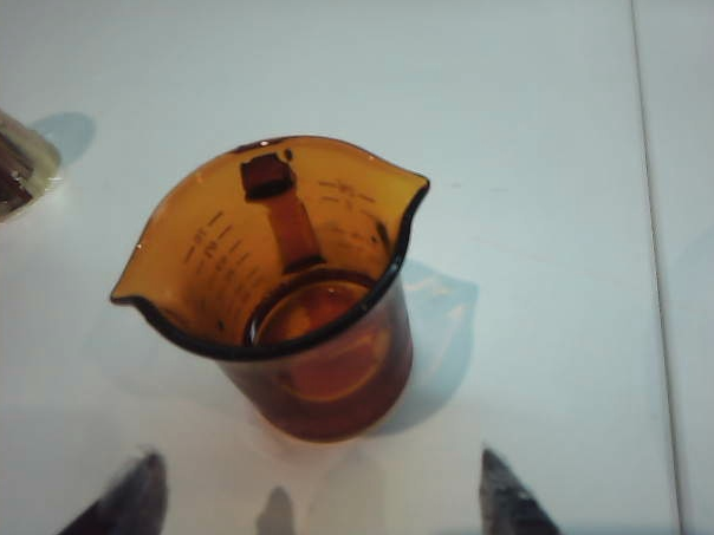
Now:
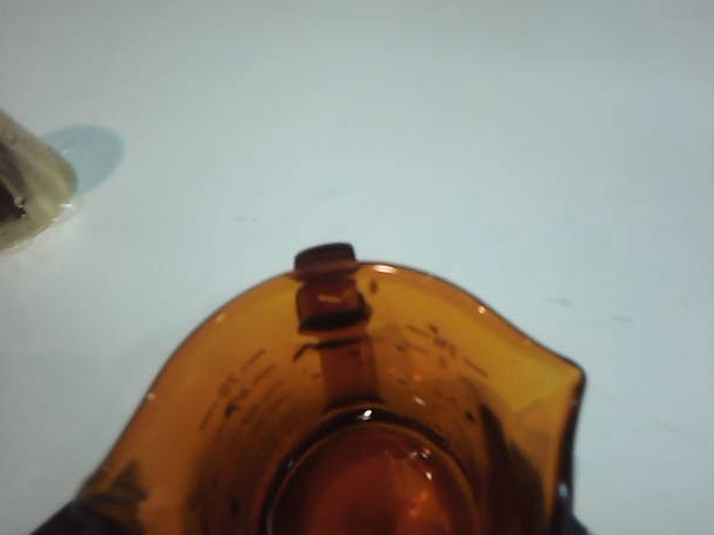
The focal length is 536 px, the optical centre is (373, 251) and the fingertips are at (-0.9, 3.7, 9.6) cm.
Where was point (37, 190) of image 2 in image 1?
[28, 166]
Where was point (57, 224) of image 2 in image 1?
[49, 193]
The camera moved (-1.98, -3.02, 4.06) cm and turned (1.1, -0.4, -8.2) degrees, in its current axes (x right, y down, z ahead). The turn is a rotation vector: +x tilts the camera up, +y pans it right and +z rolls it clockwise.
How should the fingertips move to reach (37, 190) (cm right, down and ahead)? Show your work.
In image 1: (28, 166)
Lens distortion: small
Without the rotation = (28, 166) rotated by (-1.1, 0.4, 8.2) degrees = (49, 129)
Shift in y = 129 - 190 = -61 px
Pixels from centre = 129 - 251 = -122 px
Depth = (focal length · move down - pixels from centre · move ahead) / shift = (536 · (-3.02) - (-122) · 4.06) / (-61) = (-1618.72 - (-495.32)) / (-61) = -1123.4 / (-61) = 18.4 cm
Right of the camera = (x - centre x) · depth / focal length = (37 - 373) · 18.4 / 536 = -11.5 cm
Down from the camera = (y - centre y) · depth / focal length = (190 - 251) · 18.4 / 536 = -2.1 cm
Offset = (right, down, depth) - fingertips = (-11.5, -2.1, 18.4) - (-0.9, 3.7, 9.6) = (-10.6, -5.8, 8.8) cm
Between the fingers? no
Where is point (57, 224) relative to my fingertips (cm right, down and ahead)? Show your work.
In image 1: (49, 193)
Lens distortion: small
Without the rotation = (49, 193) rotated by (-1.1, 0.4, 8.2) degrees = (66, 159)
Shift in y = 159 - 224 = -65 px
Pixels from centre = 159 - 251 = -92 px
Depth = (focal length · move down - pixels from centre · move ahead) / shift = (536 · (-3.02) - (-92) · 4.06) / (-65) = (-1618.72 - (-373.52)) / (-65) = -1245.2 / (-65) = 19.2 cm
Right of the camera = (x - centre x) · depth / focal length = (57 - 373) · 19.2 / 536 = -11.3 cm
Down from the camera = (y - centre y) · depth / focal length = (224 - 251) · 19.2 / 536 = -1.0 cm
Offset = (right, down, depth) - fingertips = (-11.3, -1.0, 19.2) - (-0.9, 3.7, 9.6) = (-10.4, -4.7, 9.6) cm
Between the fingers? no
